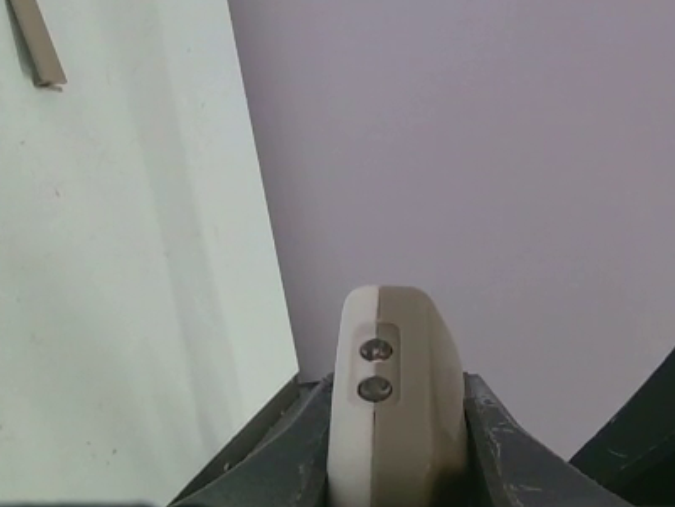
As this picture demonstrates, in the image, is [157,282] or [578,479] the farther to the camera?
[157,282]

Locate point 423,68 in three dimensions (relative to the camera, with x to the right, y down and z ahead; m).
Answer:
(0.102, -0.217, 0.779)

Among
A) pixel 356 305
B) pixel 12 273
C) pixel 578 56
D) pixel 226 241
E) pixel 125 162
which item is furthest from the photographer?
pixel 578 56

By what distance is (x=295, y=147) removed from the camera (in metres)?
0.819

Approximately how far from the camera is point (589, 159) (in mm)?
747

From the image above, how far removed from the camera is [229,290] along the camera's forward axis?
0.618 m

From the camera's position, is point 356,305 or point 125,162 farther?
point 125,162

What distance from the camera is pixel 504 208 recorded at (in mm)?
773

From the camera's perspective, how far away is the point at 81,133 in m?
0.429

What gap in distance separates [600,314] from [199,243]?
47.6 cm

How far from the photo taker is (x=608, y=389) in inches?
30.14

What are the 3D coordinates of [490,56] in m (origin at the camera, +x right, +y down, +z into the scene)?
(0.179, -0.229, 0.762)

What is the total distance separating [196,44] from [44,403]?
1.299ft

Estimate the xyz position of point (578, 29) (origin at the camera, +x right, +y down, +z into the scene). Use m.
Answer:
(0.275, -0.256, 0.738)

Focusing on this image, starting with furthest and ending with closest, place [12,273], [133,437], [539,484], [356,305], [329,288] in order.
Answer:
[329,288] → [133,437] → [12,273] → [356,305] → [539,484]

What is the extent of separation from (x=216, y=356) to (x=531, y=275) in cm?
39.9

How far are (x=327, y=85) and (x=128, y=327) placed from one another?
0.457 m

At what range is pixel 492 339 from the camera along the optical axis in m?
0.791

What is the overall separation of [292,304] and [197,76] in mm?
315

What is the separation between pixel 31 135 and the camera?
1.252ft

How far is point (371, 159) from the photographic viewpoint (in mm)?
802

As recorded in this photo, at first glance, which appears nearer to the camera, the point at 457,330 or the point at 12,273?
the point at 12,273

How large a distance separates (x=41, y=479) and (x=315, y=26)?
2.010 ft
